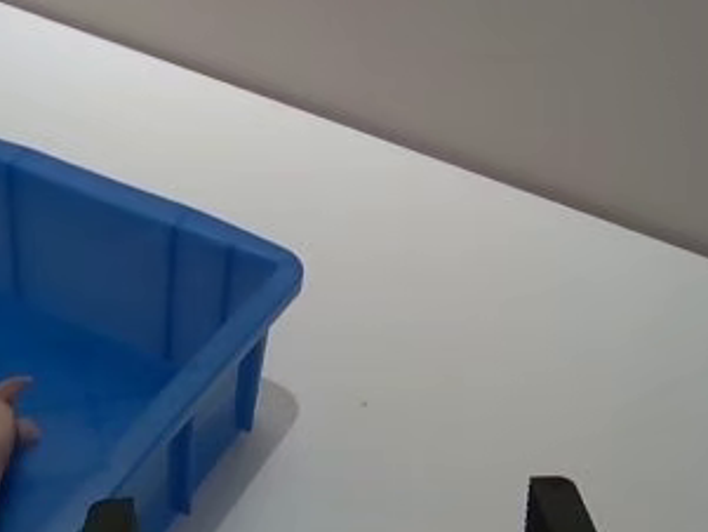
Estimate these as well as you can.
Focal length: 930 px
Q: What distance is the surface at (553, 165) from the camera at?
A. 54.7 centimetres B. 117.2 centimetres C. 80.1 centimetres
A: A.
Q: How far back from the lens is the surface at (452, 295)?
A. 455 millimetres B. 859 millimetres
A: A.
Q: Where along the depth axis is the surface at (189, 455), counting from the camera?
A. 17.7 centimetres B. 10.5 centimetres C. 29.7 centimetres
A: C.
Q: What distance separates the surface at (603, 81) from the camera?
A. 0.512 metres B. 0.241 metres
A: A.
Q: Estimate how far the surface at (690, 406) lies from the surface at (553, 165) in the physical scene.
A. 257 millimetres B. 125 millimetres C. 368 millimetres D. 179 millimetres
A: D.
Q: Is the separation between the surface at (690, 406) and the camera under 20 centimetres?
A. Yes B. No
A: B.
